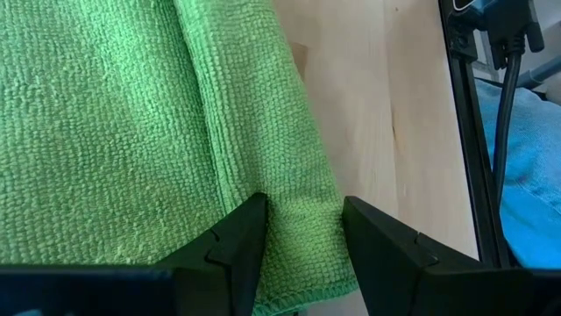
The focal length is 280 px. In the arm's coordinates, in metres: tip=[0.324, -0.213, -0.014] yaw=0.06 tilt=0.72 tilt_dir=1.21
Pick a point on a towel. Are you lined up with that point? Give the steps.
Towel: at (159, 126)
Going straight down, the gripper lands at: (309, 210)
Offset right in the image: about -0.058 m
Offset up in the image: about 0.032 m
Image right, in the arm's axes = (cos(yaw), sin(yaw)) = (cos(0.06), sin(0.06)) = (0.998, 0.060)
Image up, in the arm's axes = (-sin(yaw), cos(yaw)) = (-0.060, 0.998)
Move = offset right * image right + offset up * image up = -0.058 * (0.998, 0.060) + 0.032 * (-0.060, 0.998) = (-0.060, 0.028) m
New position = tip + move = (0.324, -0.213) + (-0.060, 0.028) = (0.264, -0.185) m
Distance to move = sqrt((-0.060)^2 + 0.028^2) = 0.066 m
Lined up (within 0.02 m)? 0.066 >= 0.02, so no
